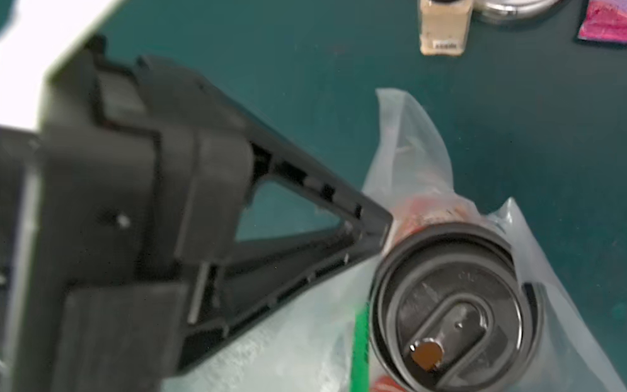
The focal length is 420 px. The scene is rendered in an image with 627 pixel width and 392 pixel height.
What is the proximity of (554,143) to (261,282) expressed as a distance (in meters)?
0.346

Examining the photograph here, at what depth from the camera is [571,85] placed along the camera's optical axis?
1.209 ft

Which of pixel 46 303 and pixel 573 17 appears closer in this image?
pixel 46 303

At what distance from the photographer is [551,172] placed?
1.198 ft

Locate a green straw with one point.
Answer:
[362,347]

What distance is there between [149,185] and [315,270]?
7.4 centimetres

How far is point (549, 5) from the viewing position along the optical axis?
0.369 meters

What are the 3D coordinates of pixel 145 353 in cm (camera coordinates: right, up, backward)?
(-3.0, -2.6, -8.1)

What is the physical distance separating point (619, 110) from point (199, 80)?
1.320 ft

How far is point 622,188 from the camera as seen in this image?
0.349 m

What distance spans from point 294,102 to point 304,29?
0.071m

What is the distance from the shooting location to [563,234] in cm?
35.8

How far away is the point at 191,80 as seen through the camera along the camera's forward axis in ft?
0.312

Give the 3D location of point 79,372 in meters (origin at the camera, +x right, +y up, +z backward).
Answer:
(-0.039, -0.028, -0.077)

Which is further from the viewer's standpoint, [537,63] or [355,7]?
[355,7]

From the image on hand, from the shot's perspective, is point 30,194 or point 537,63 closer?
point 30,194

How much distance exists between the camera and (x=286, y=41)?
1.452ft

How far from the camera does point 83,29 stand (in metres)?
0.077
